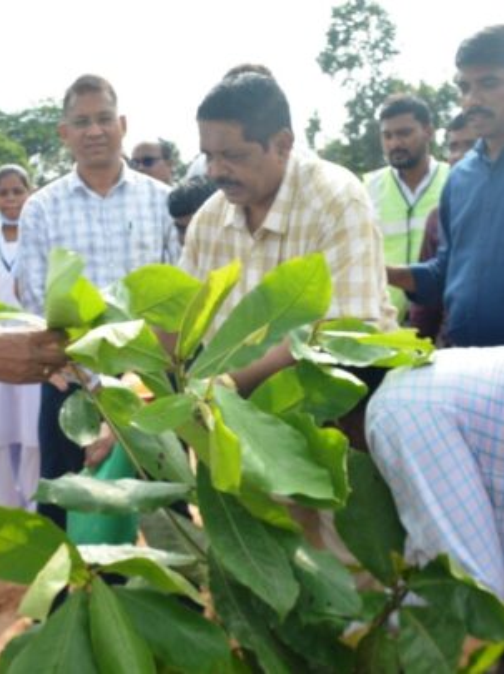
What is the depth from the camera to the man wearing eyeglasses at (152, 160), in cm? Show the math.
Edges: (129, 162), (176, 162)
Real size across the view ≈ 29.9 cm
Apparent size = 176 − 129 = 47 px
Focal length ≈ 960 px
Distance from the camera = focal length × real size ÷ apparent size = 960 × 29.9 ÷ 47 = 610.7 cm
